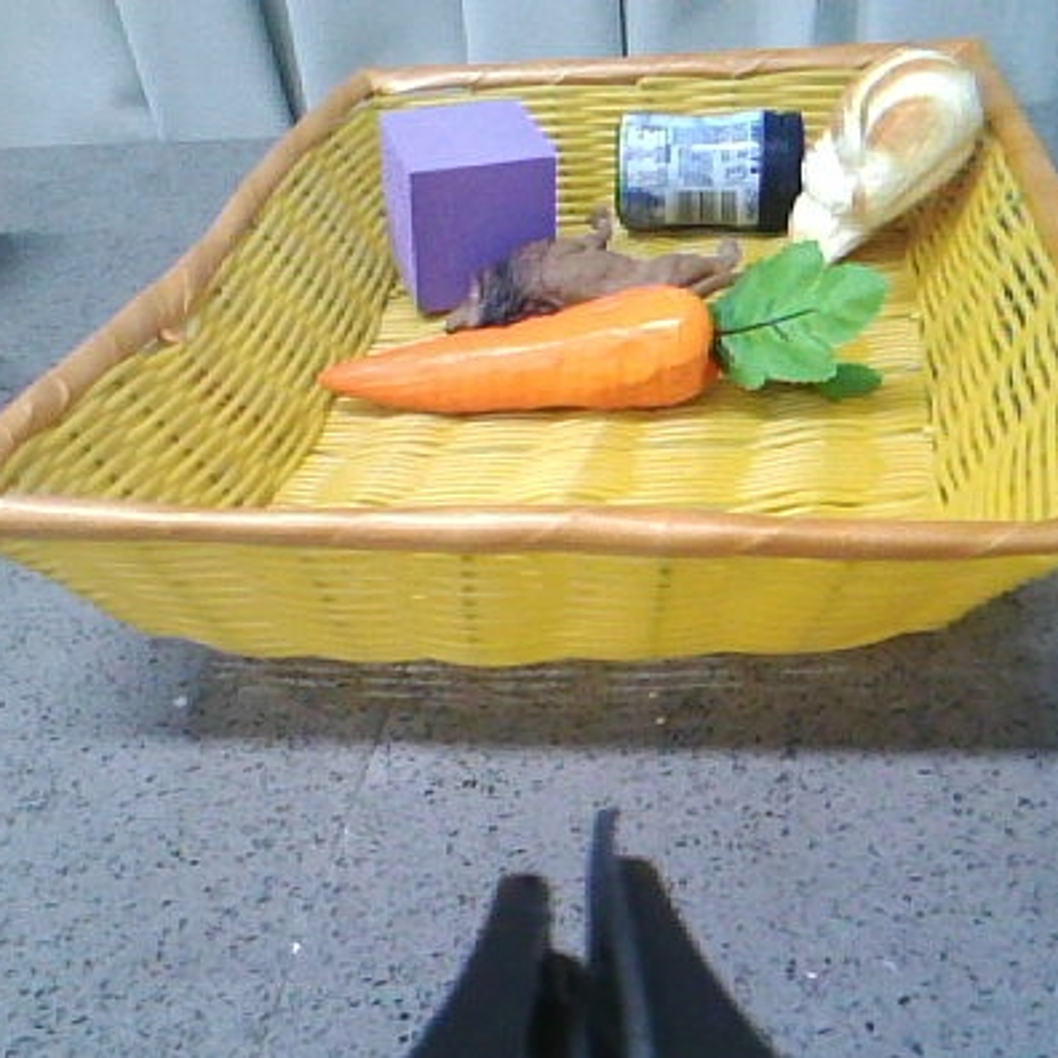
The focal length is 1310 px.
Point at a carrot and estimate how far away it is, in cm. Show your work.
Location: (631, 348)
Edges: (363, 356), (711, 345)
Apparent span = sqrt((711 - 363)**2 + (356 - 345)**2) = 348 px
Actual span ~ 12.6 cm
Depth = focal length * actual span / apparent span = 1310 * 12.6 / 348 = 47.4 cm
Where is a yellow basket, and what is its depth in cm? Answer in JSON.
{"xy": [786, 519], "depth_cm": 28.5}
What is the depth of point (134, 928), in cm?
31.0
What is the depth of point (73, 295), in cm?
61.4
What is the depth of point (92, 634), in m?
0.403
